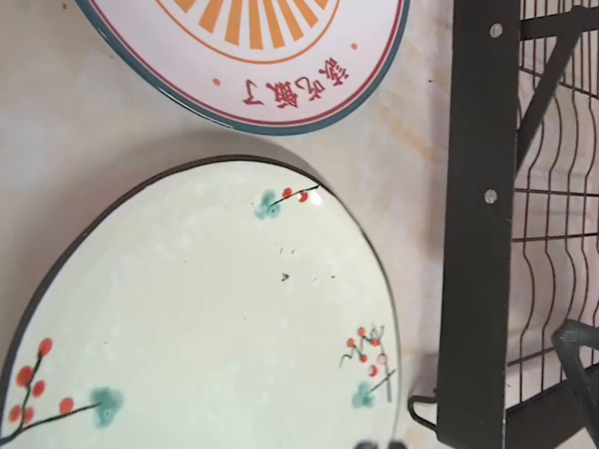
Input: Which is closer: the spot at pixel [332, 252], the spot at pixel [221, 38]?
Output: The spot at pixel [221, 38]
Input: Farther one, the spot at pixel [282, 227] or the spot at pixel [30, 284]?
Output: The spot at pixel [282, 227]
Input: From the camera, how far is the spot at pixel [389, 166]? A rough figure will do.
Output: Approximately 0.32 m
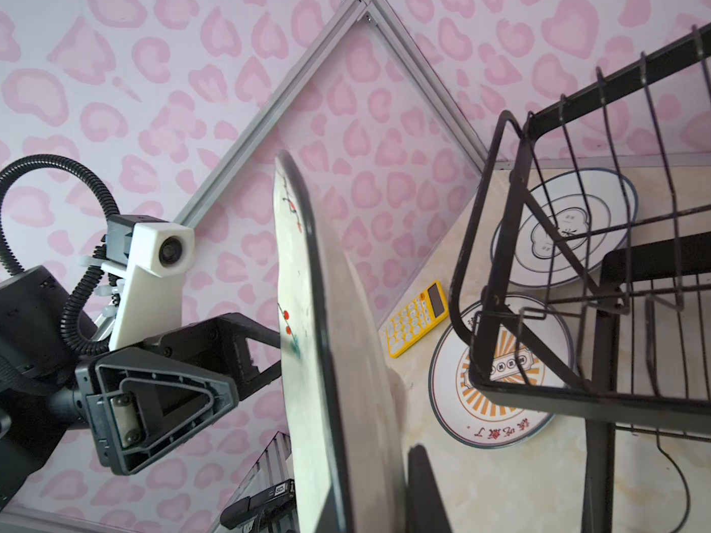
Input: Which is closer: the spot at pixel [552, 96], the spot at pixel [280, 445]?
Output: The spot at pixel [552, 96]
Input: Farther one, the spot at pixel [503, 50] or the spot at pixel [508, 454]?
Output: The spot at pixel [503, 50]
Input: From the camera, how far is the spot at pixel [248, 156]? A rough figure will do.
Output: Approximately 0.59 m
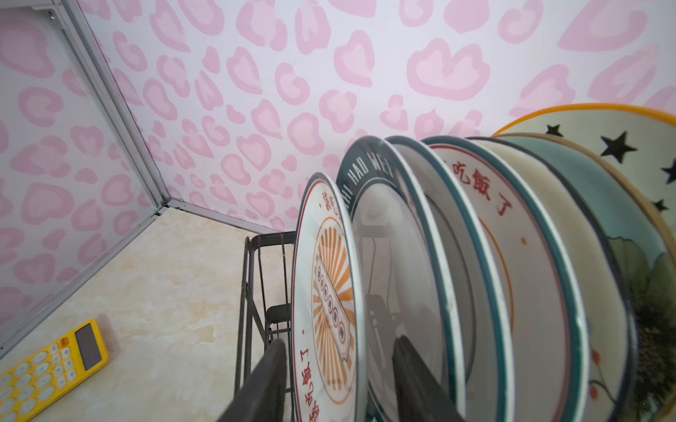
Input: Which is closer: the spot at pixel [420, 44], the spot at pixel [92, 16]?
Output: The spot at pixel [420, 44]
Input: Farther one, the spot at pixel [558, 91] or the spot at pixel [264, 223]?
Output: The spot at pixel [264, 223]
Input: From the camera, how far is the spot at pixel [394, 106]? A rough figure will do.
Output: Approximately 0.36 m
